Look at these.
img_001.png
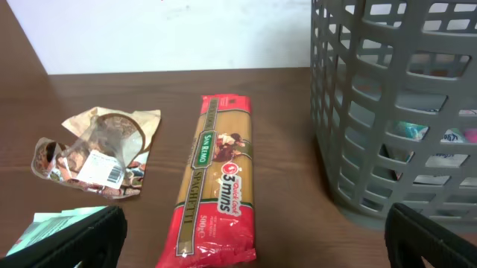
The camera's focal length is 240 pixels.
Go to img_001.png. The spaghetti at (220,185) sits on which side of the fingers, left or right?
left
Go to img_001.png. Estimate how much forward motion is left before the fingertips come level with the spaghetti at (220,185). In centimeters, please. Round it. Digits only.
15
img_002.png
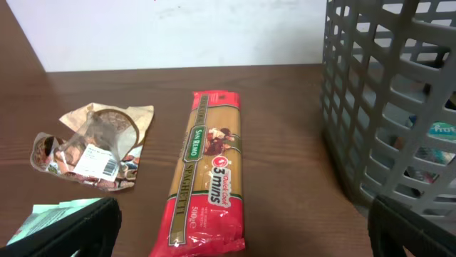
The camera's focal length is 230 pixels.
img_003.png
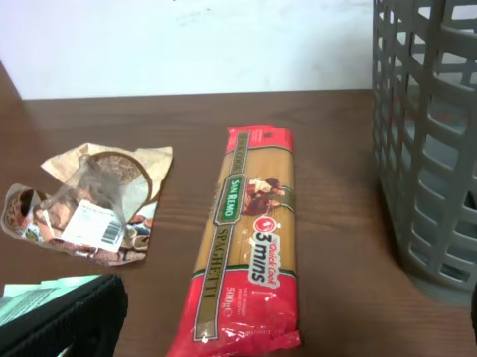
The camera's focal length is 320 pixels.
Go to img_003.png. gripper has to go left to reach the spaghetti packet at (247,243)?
yes
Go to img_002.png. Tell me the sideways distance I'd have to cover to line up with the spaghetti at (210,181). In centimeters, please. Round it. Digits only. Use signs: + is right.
-2
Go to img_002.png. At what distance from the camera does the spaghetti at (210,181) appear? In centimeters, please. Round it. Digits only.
27
